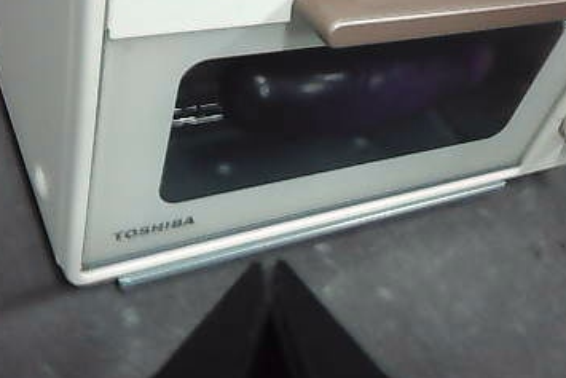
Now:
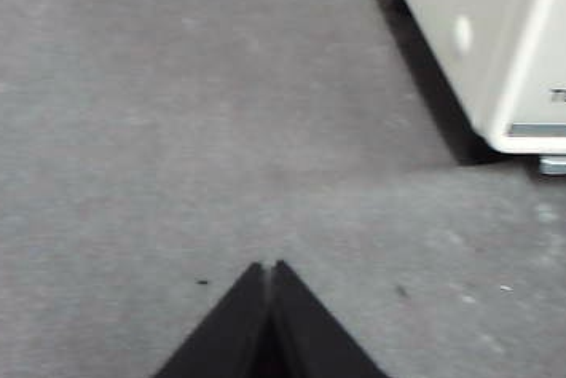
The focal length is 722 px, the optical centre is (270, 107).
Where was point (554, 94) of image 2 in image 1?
[116, 235]
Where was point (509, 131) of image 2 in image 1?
[83, 268]
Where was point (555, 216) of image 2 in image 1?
[137, 318]
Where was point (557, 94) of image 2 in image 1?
[119, 235]
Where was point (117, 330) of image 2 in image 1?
out of view
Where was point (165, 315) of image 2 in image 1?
out of view
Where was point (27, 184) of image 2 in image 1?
out of view
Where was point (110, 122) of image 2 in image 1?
out of view
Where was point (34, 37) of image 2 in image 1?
out of view
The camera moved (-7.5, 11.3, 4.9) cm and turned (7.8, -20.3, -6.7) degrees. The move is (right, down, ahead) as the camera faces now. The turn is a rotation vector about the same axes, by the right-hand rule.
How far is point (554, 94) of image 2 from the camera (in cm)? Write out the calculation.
In image 1: (116, 235)
Lens distortion: small
Corrected for the turn = (116, 235) rotated by (-7.8, 20.3, 6.7) degrees = (354, 333)
Parallax in y = 333 - 94 = 239 px
Pixels from centre = 333 - 107 = 226 px
Depth = (focal length × move down - pixels from centre × move ahead) / parallax = (722 × 11.3 - 226 × 4.9) / 239 = (8158.6 - 1107.4) / 239 = 7051.2 / 239 = 29.5 cm
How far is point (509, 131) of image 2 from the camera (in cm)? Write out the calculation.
In image 1: (83, 268)
Lens distortion: small
Corrected for the turn = (83, 268) rotated by (-7.8, 20.3, 6.7) degrees = (317, 360)
Parallax in y = 360 - 131 = 229 px
Pixels from centre = 360 - 107 = 253 px
Depth = (focal length × move down - pixels from centre × move ahead) / parallax = (722 × 11.3 - 253 × 4.9) / 229 = (8158.6 - 1239.7) / 229 = 6918.9 / 229 = 30.2 cm
